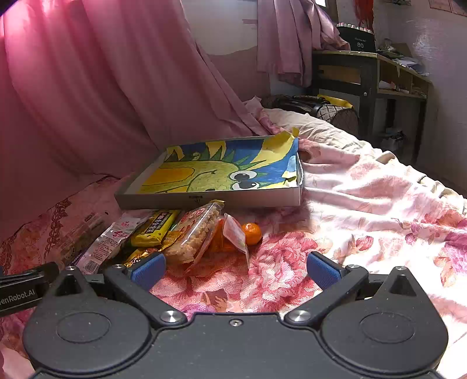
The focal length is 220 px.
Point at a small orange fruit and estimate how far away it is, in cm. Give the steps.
Pixel: (252, 233)
Endpoints: (249, 222), (255, 244)
Size in pixels = √((255 − 249)² + (244 − 222)²) = 23 px
Physical size ≈ 3.3 cm
Depth = focal length × physical size / size in pixels = 220 × 3.3 / 23 = 31.6 cm
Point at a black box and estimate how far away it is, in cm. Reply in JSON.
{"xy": [357, 39], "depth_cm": 63.3}
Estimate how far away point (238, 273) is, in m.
0.27
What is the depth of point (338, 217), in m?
0.33
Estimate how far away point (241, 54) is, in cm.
68.9
